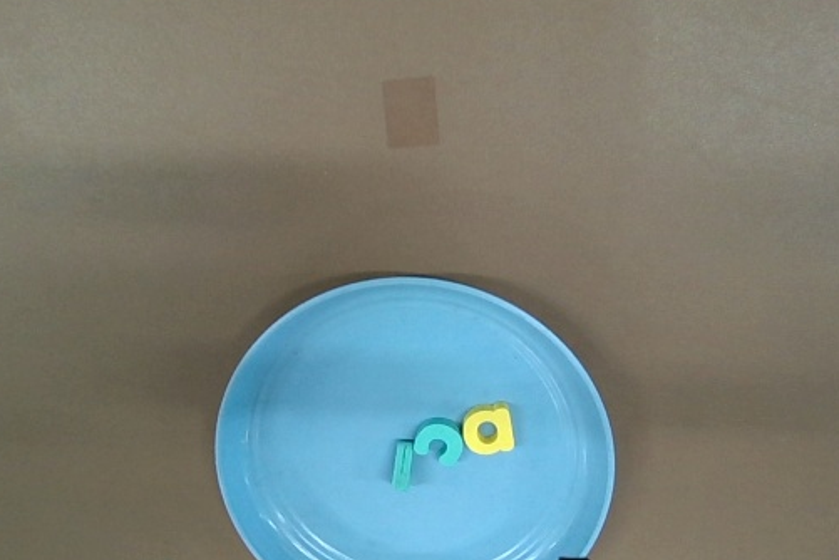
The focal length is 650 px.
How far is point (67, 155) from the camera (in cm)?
31.1
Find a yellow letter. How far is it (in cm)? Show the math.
Position in the image: (484, 414)
Opposite edges: (462, 434), (510, 426)
Apparent size = sqrt((510 - 462)**2 + (434 - 426)**2) = 49 px
Real size ~ 2.4 cm
Depth = focal length * real size / apparent size = 650 * 2.4 / 49 = 31.8 cm
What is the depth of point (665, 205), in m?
0.297
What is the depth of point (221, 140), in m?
0.304
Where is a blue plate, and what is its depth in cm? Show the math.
Position in the image: (451, 554)
Opposite edges: (216, 456), (613, 456)
Apparent size = 613 - 216 = 397 px
Real size ~ 19.7 cm
Depth = focal length * real size / apparent size = 650 * 19.7 / 397 = 32.3 cm
